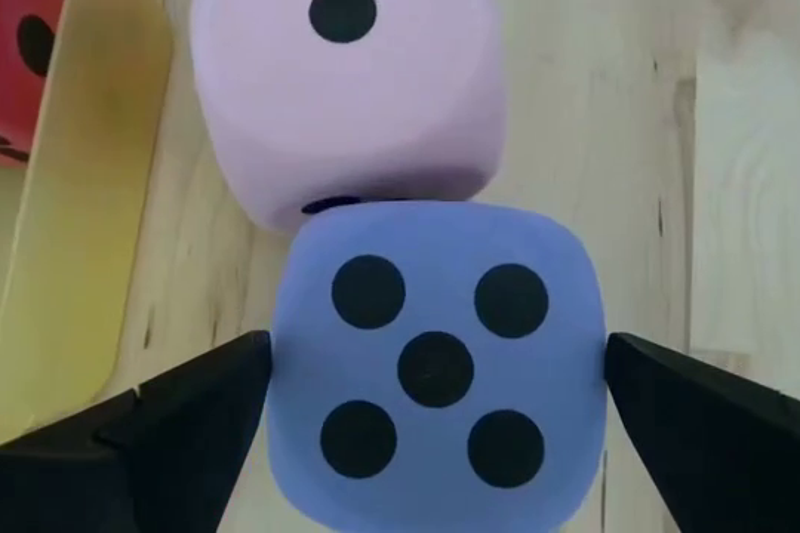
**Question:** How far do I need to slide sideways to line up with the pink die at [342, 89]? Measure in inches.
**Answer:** 0.9 inches left

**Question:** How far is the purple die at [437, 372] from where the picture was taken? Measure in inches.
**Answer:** 4.2 inches

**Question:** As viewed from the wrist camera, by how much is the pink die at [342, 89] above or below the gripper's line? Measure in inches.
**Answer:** 2.2 inches up

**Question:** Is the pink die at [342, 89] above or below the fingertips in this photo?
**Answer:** above

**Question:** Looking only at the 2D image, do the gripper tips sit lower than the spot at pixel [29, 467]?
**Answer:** no

